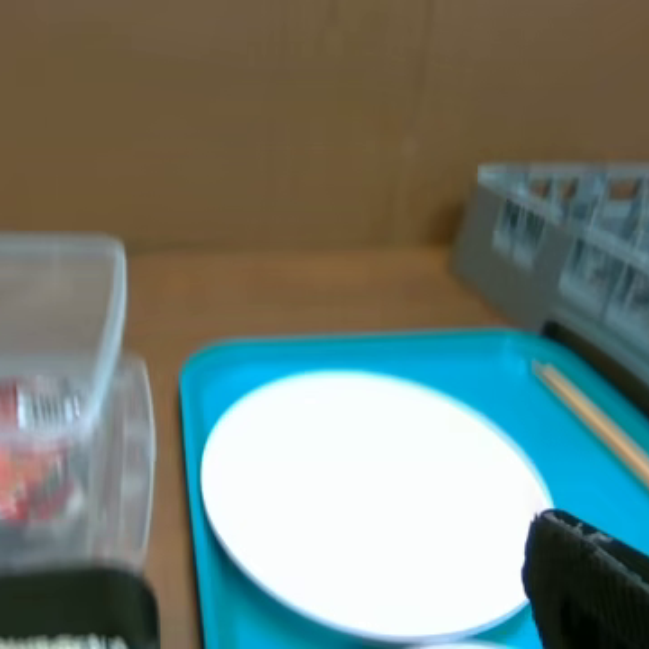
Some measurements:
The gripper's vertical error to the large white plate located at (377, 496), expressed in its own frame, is 15.8 centimetres down.
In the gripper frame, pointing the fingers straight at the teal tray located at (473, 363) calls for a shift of 17.5 centimetres to the right and 15.6 centimetres down.
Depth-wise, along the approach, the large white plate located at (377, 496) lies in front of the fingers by 18.2 centimetres.
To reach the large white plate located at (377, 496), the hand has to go right.
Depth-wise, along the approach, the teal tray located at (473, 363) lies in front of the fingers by 33.0 centimetres.
